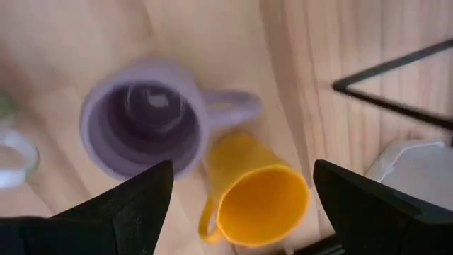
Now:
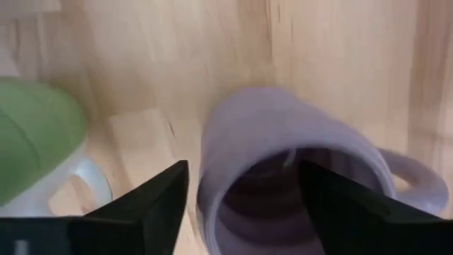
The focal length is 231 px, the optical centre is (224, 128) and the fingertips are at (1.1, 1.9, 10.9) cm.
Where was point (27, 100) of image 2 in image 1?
out of view
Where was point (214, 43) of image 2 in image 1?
[105, 31]
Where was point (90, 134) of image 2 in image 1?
[18, 116]
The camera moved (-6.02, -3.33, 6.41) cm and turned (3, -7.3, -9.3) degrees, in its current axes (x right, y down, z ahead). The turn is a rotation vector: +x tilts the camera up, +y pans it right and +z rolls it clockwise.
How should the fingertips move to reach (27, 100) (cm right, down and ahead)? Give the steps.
Match in image 1: out of view, so can't triangulate
Estimated depth ≈ 11.7 cm
Right of the camera = (x - centre x) × depth / focal length = (27 - 224) × 11.7 / 231 = -10.0 cm
Down from the camera = (y - centre y) × depth / focal length = (100 - 128) × 11.7 / 231 = -1.4 cm
Offset = (right, down, depth) - fingertips = (-10.0, -1.4, 11.7) - (1.1, 1.9, 10.9) = (-11.1, -3.3, 0.8) cm
Would the fingertips close on that exact spot? no
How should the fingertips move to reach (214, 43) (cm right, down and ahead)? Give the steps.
Match in image 1: (105, 31)
Lens distortion: small
Corrected for the turn = (105, 31) rotated by (-3, 7.3, 9.3) degrees = (157, 35)
Disparity in x = 157 - 214 = -57 px
Pixels from centre = 157 - 224 = -67 px
Depth = (focal length × move right - pixels from centre × move ahead) / disparity = (231 × (-6.02) - (-67) × 6.41) / (-57) = (-1390.62 - (-429.47)) / (-57) = -961.15 / (-57) = 16.9 cm
Right of the camera = (x - centre x) × depth / focal length = (214 - 224) × 16.9 / 231 = -0.7 cm
Down from the camera = (y - centre y) × depth / focal length = (43 - 128) × 16.9 / 231 = -6.2 cm
Offset = (right, down, depth) - fingertips = (-0.7, -6.2, 16.9) - (1.1, 1.9, 10.9) = (-1.8, -8.1, 6.0) cm
Would the fingertips close on that exact spot? no
